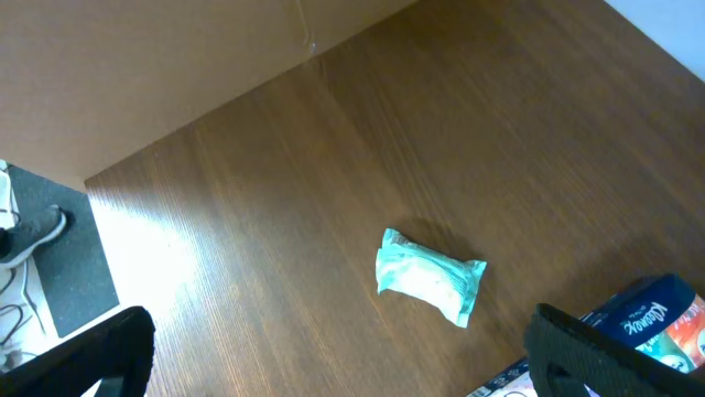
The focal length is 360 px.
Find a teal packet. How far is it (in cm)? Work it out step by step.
Position in the image: (420, 274)
Edge pixels: (376, 260), (476, 295)
Span in pixels = √((476 - 376)² + (295 - 260)²) = 106 px
Actual span ≈ 11.4 cm
Depth = focal length × actual span / span in pixels = 360 × 11.4 / 106 = 38.7 cm
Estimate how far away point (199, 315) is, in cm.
43.8
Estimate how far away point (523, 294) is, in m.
0.406
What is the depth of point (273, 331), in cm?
42.3
